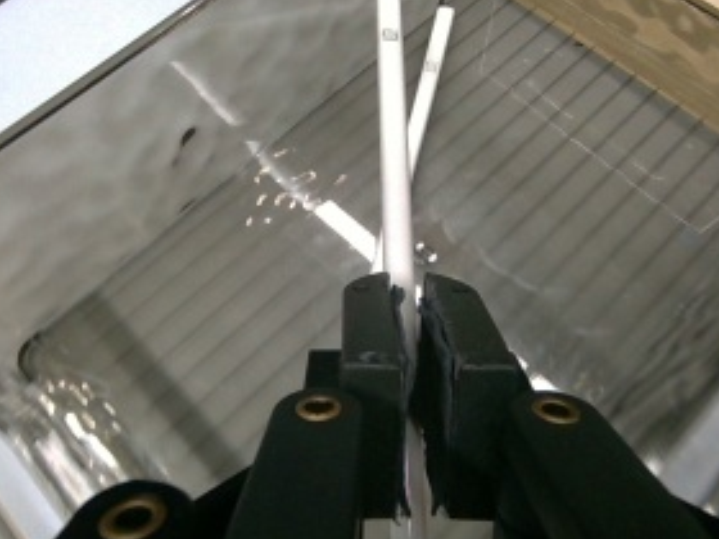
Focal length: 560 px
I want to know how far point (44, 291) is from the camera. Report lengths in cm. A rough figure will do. 18 centimetres
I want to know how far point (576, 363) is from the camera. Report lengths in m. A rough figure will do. 0.18 metres
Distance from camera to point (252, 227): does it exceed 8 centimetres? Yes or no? yes
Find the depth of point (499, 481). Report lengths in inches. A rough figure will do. 3 inches
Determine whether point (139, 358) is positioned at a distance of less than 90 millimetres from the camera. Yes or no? no
